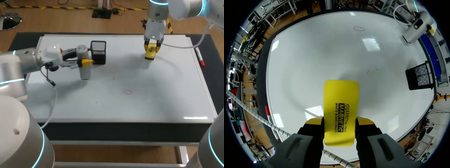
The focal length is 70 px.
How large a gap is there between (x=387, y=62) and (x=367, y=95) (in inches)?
4.80

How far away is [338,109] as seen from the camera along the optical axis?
0.09 meters

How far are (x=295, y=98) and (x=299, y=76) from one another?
6.1 cm

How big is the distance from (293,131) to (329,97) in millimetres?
186

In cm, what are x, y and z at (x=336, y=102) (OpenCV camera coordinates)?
(-0.4, 2.1, 9.2)

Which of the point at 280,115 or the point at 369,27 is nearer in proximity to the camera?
the point at 280,115

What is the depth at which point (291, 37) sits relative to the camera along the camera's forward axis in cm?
19.4

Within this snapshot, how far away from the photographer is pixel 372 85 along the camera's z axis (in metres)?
0.17

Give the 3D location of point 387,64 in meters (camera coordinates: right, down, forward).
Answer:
(0.141, -0.061, 0.178)

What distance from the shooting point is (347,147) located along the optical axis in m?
0.15

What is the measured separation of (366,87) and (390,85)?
0.252ft

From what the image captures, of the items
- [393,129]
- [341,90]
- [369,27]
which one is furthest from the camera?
[369,27]

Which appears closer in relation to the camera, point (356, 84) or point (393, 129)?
point (356, 84)

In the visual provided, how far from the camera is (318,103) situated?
0.17 metres

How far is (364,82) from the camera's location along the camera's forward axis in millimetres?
172

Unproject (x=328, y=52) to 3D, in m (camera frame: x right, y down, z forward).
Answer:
(-0.031, -0.089, 0.182)

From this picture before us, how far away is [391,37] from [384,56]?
0.12 meters

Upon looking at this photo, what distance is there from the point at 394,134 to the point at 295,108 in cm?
31.4

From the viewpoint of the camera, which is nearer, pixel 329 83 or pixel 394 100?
pixel 329 83

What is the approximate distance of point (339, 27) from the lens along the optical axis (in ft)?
0.64

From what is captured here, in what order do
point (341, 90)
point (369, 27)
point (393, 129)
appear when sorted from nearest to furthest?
point (341, 90), point (393, 129), point (369, 27)

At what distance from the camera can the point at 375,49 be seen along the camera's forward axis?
7.22 inches

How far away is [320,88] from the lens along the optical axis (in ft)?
0.56
